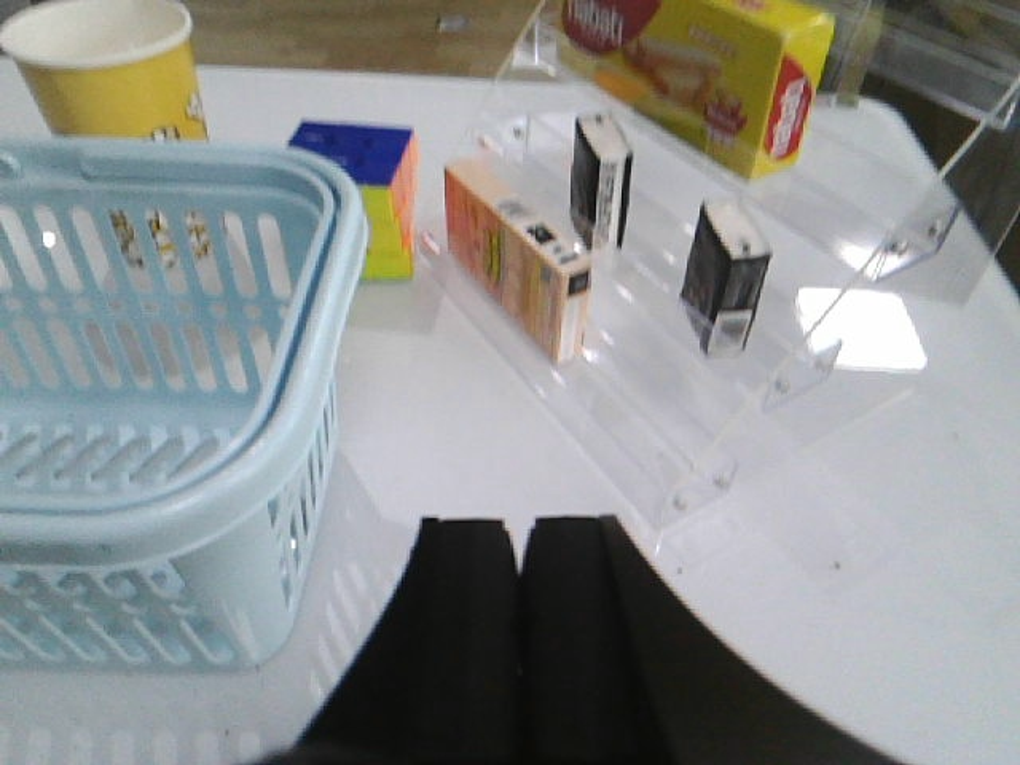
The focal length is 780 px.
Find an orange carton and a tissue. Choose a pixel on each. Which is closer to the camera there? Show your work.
Orange carton: pixel (518, 257), depth ≈ 52.2 cm
Tissue: pixel (725, 276), depth ≈ 40.4 cm
Depths: 40.4 < 52.2
Closer to the camera: tissue
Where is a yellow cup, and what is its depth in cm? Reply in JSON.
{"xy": [117, 66], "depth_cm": 48.6}
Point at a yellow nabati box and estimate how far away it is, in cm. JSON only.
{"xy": [717, 66], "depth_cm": 43.4}
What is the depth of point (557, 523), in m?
0.109
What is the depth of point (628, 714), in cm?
7.5
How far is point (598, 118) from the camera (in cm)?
49.8
